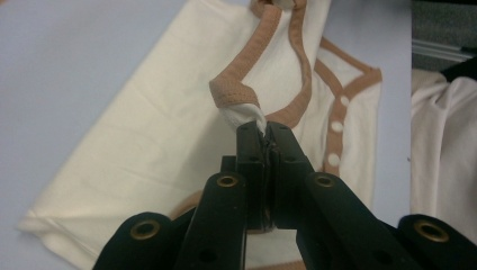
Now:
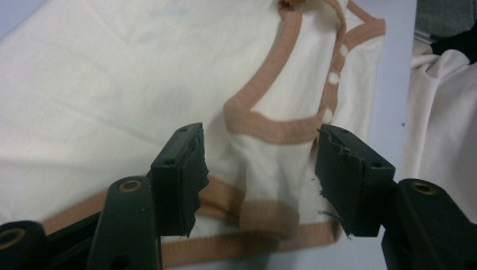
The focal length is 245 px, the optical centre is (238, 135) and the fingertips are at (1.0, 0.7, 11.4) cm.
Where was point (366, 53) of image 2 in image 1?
[365, 100]
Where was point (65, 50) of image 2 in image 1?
[128, 130]
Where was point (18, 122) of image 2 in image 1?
[101, 187]
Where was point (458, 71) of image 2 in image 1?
[467, 99]
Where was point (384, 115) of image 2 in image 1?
[388, 153]
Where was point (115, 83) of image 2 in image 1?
[162, 150]
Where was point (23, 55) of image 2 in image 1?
[101, 139]
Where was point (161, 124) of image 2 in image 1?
[196, 175]
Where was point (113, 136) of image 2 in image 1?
[162, 190]
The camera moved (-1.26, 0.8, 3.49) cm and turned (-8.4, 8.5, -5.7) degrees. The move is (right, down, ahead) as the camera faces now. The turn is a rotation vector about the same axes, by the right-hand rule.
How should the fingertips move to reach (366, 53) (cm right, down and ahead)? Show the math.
Same point in image 1: (365, 100)
Lens distortion: small
Corrected for the turn = (365, 100) rotated by (8.4, -8.5, 5.7) degrees = (329, 77)
Parallax in x = 329 - 366 = -37 px
Pixels from centre = 329 - 238 = 91 px
Depth = (focal length · move right - pixels from centre · move ahead) / parallax = (245 · (-1.26) - 91 · 3.49) / (-37) = (-308.7 - 317.59) / (-37) = -626.29 / (-37) = 16.9 cm
Right of the camera = (x - centre x) · depth / focal length = (366 - 238) · 16.9 / 245 = 8.8 cm
Down from the camera = (y - centre y) · depth / focal length = (53 - 135) · 16.9 / 245 = -5.7 cm
From the fingertips = (right, down, depth) - fingertips = (8.8, -5.7, 16.9) - (1.0, 0.7, 11.4) = (7.8, -6.4, 5.5) cm
Between the fingers? no
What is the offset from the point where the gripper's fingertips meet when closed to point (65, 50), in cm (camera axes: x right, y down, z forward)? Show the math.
Same point in image 1: (128, 130)
Lens distortion: small
Corrected for the turn = (128, 130) rotated by (8.4, -8.5, 5.7) degrees = (81, 78)
Parallax in y = 78 - 50 = 28 px
Pixels from centre = 78 - 135 = -57 px
Depth = (focal length · move down - pixels from centre · move ahead) / parallax = (245 · 0.8 - (-57) · 3.49) / 28 = (196 - (-198.93)) / 28 = 394.93 / 28 = 14.1 cm
Right of the camera ≈ -10.1 cm
Down from the camera ≈ -5.0 cm
From the fingertips = (right, down, depth) - fingertips = (-10.1, -5.0, 14.1) - (1.0, 0.7, 11.4) = (-11.1, -5.7, 2.7) cm
Between the fingers? no
